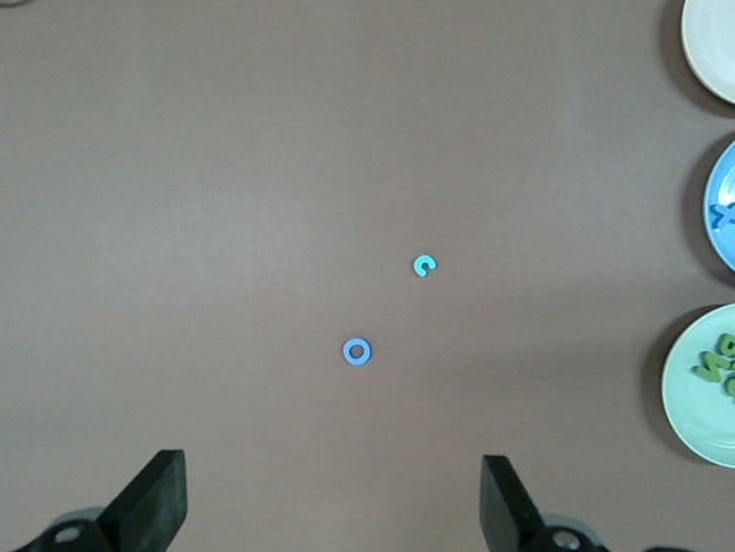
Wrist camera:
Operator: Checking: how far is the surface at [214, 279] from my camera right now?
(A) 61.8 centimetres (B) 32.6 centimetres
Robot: A
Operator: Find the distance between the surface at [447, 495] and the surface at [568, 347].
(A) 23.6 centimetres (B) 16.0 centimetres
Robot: A
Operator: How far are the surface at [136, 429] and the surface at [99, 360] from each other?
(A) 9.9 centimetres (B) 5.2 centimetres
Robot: A
